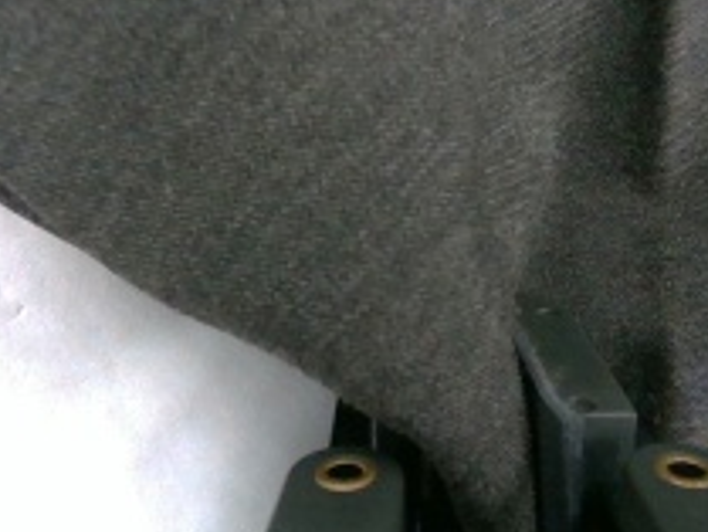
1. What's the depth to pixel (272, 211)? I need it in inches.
The camera is 3.7 inches from pixel (272, 211).
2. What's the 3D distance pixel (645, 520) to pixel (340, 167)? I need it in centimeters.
Roughly 5.4 centimeters.
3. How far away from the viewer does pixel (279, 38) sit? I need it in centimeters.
I'd estimate 9.4 centimeters.
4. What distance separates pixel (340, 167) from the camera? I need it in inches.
Depth: 3.7 inches.
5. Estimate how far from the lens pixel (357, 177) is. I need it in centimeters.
9.4 centimeters from the camera.
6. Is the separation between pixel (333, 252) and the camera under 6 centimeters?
no
